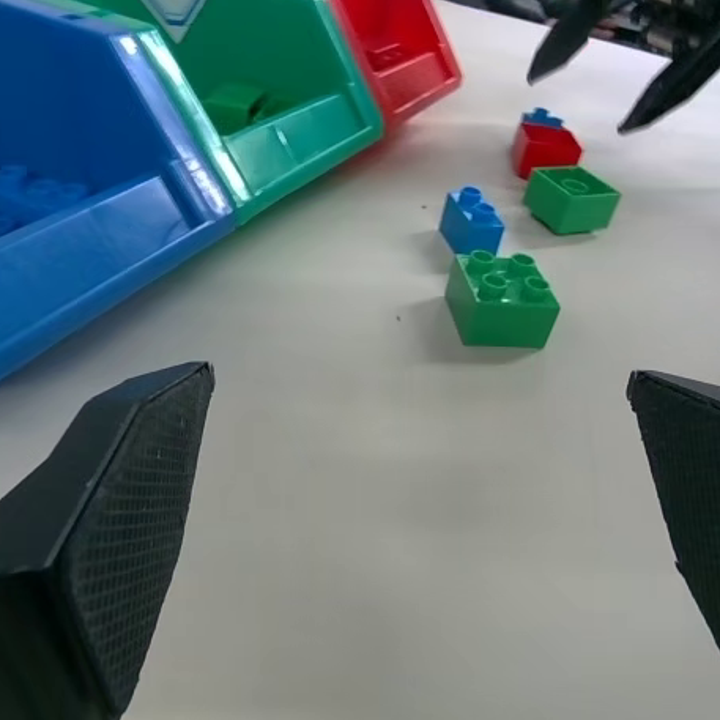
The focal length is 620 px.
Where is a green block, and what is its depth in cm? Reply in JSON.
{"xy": [503, 306], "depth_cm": 21.5}
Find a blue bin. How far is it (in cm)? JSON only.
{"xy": [44, 181], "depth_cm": 21.4}
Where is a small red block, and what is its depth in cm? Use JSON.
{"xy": [539, 145], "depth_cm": 34.0}
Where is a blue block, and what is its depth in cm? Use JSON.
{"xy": [468, 227], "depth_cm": 26.3}
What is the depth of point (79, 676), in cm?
6.3
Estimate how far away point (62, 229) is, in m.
0.161
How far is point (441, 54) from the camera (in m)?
0.371
